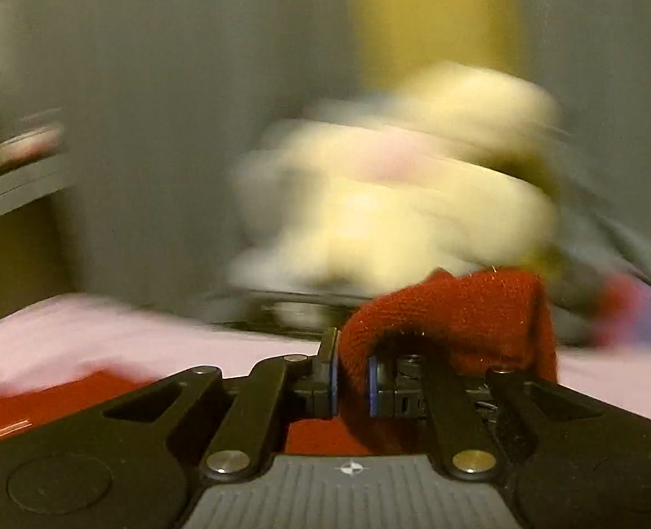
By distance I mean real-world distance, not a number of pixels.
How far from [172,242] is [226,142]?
40.5cm

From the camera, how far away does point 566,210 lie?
80.4 cm

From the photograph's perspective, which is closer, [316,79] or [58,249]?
[316,79]

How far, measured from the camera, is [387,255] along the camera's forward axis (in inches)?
23.52

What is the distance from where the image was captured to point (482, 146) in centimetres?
62.7

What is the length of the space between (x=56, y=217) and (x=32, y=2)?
949 mm

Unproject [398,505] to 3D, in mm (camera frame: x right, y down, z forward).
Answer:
(9, 33, 50)

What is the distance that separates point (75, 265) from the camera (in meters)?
1.57

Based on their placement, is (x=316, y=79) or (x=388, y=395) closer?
(x=388, y=395)

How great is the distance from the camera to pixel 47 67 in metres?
1.20

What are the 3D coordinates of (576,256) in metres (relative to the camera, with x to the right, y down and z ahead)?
(0.526, -0.012, 0.763)

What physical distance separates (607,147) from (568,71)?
0.18 m

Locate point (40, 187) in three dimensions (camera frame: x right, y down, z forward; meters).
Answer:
(-1.150, -0.285, 1.365)

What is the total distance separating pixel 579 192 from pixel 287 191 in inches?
25.83

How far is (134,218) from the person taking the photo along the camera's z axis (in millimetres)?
1295

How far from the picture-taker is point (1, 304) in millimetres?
1499

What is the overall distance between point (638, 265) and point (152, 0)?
140.4 centimetres

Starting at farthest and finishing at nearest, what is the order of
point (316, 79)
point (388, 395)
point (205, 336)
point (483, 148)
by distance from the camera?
point (316, 79) > point (483, 148) > point (205, 336) > point (388, 395)

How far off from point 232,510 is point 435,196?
0.64 metres

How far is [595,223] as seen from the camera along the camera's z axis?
2.572 ft

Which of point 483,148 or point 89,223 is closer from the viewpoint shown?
point 483,148

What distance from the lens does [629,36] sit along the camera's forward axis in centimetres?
59.2

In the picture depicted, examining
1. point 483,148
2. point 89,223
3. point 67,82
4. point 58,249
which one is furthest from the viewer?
point 58,249
